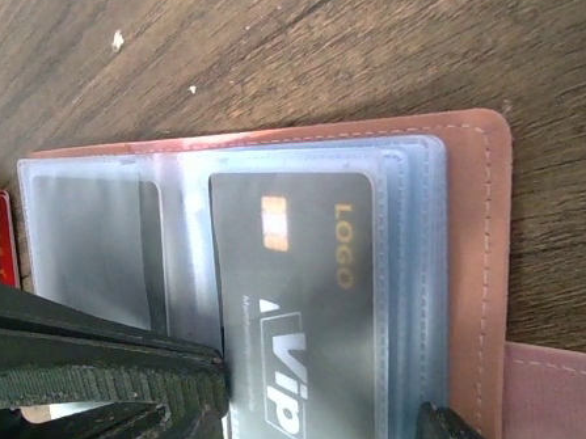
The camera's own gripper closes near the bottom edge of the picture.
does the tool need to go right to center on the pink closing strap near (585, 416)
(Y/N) Y
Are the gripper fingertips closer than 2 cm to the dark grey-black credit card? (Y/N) N
